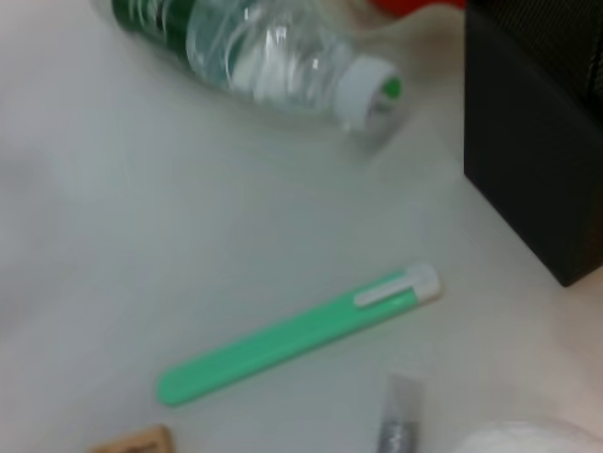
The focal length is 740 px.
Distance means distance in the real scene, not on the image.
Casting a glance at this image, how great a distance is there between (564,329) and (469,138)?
0.088 meters

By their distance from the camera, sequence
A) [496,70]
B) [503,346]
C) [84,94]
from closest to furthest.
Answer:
[496,70]
[503,346]
[84,94]

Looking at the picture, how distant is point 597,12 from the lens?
287 mm

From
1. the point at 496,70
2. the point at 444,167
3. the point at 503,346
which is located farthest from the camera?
the point at 444,167

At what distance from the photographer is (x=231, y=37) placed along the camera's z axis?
0.351m

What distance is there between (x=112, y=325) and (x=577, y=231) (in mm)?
208

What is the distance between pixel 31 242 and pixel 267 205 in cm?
12.4

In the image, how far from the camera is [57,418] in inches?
12.88

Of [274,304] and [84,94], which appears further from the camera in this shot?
[84,94]

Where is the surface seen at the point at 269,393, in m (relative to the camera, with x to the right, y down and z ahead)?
(-0.014, 0.071, 0.313)

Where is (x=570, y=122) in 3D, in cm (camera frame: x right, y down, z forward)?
(8.2, -3.2, 22.8)

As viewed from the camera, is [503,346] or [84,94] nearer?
[503,346]

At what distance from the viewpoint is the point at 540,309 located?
12.17 inches

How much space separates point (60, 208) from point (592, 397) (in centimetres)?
27.0

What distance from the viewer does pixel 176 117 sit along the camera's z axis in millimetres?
403

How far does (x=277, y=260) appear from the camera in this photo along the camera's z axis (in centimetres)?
34.6

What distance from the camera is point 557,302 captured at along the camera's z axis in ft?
1.015

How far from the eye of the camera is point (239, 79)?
35.8 cm

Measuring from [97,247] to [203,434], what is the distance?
0.378ft

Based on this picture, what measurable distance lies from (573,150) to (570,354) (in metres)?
0.099

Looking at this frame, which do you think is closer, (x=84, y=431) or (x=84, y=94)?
(x=84, y=431)

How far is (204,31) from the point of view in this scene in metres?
0.356

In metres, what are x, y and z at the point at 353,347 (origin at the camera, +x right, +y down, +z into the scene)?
(0.022, 0.052, 0.317)
